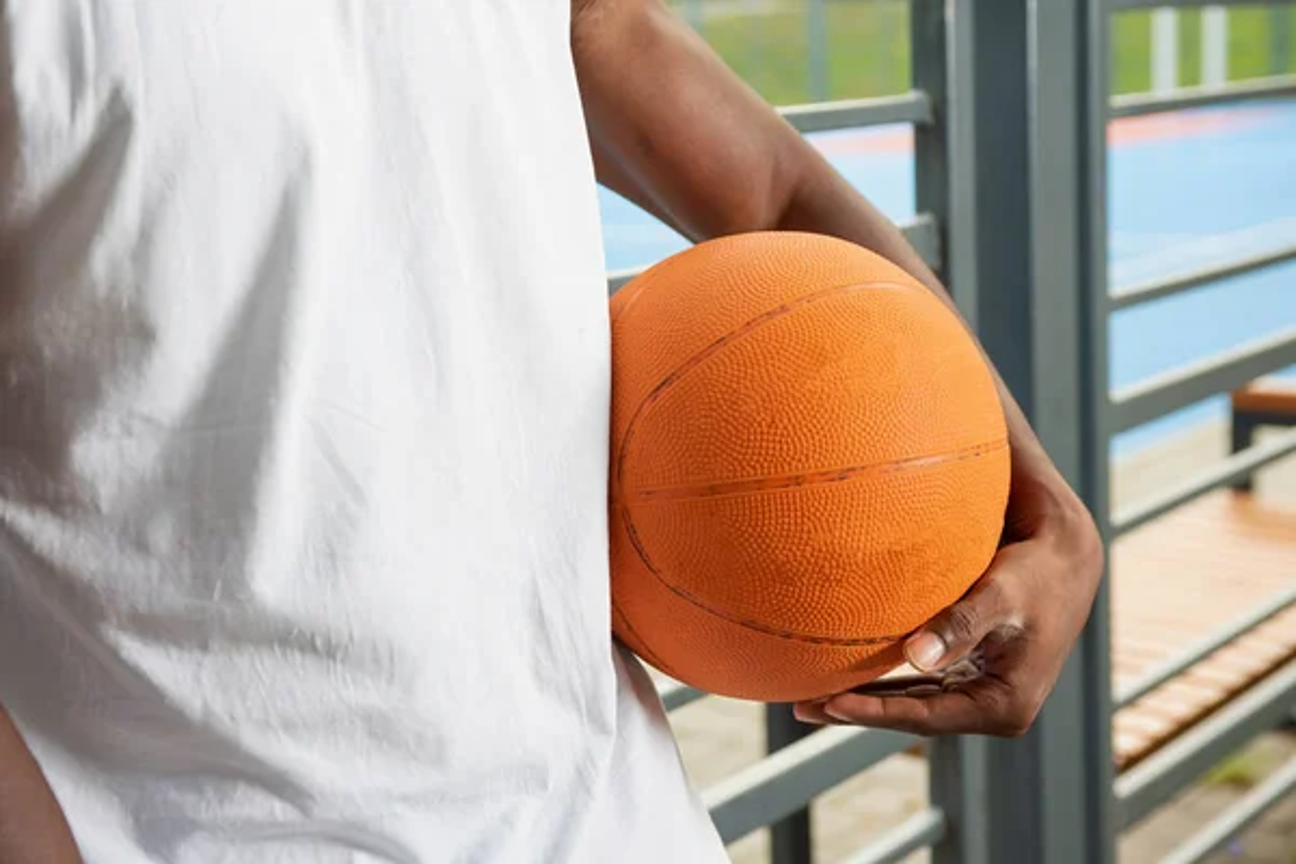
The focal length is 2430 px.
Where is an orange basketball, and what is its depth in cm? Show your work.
Location: (795, 463)
Endpoints: (783, 700), (808, 234)
Span in the image = √((808 - 783)² + (700 - 234)²) = 467 px
Actual span ≈ 24.0 cm
Distance from the camera = focal length × actual span / span in the image = 2430 × 24.0 / 467 = 124.9 cm
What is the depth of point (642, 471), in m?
1.240
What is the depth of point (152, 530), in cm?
112.7
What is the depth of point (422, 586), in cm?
116.5
